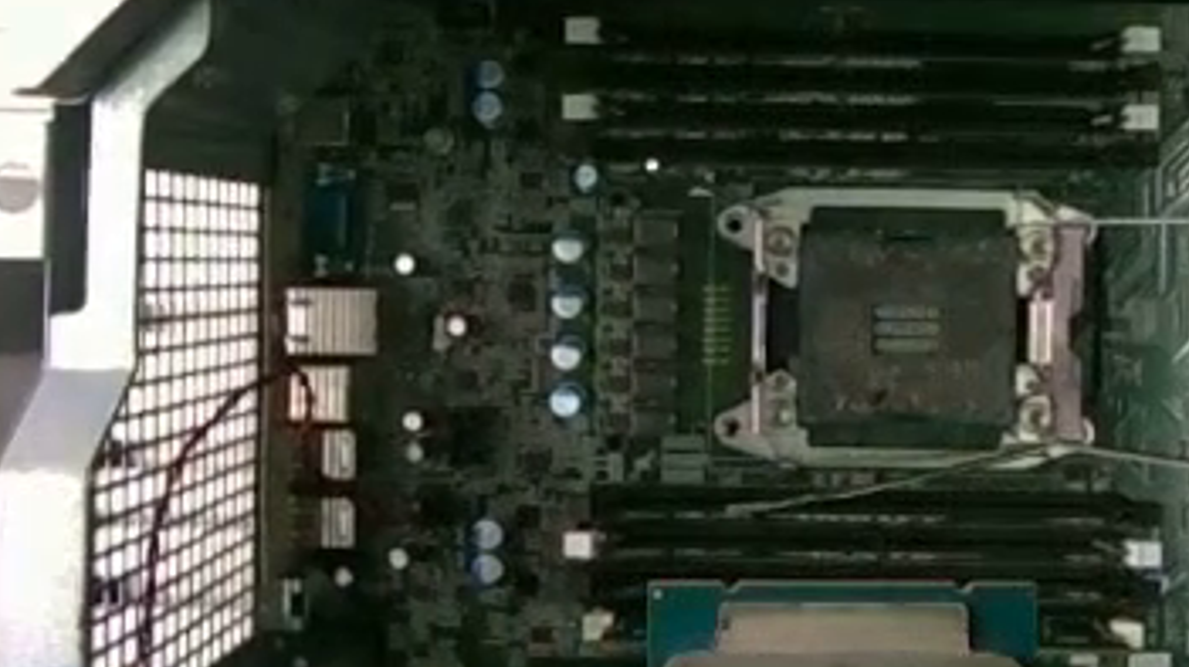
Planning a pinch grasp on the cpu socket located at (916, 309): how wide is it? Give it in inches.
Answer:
3.3 in
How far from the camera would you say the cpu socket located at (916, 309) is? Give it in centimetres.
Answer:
36.6 cm
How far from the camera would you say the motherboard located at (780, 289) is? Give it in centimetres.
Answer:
36.7 cm
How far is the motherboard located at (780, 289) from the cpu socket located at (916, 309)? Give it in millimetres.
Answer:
37 mm
